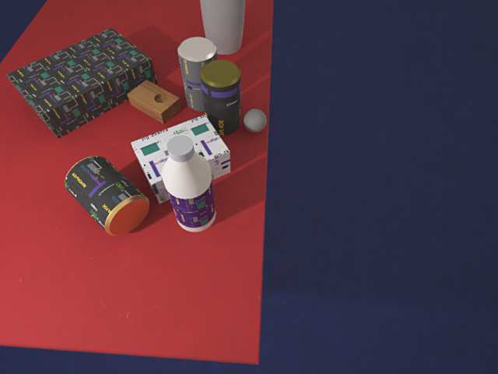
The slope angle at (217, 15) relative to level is 89 degrees.
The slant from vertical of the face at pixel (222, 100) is 0 degrees.
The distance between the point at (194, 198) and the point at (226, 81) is 20 centimeters.
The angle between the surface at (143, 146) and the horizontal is 0 degrees.
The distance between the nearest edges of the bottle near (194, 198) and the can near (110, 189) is 4 centimeters.
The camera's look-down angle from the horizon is 58 degrees.
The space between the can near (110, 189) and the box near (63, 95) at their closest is 14 centimeters.
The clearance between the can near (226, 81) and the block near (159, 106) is 6 centimeters.
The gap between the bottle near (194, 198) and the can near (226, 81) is 13 centimeters.
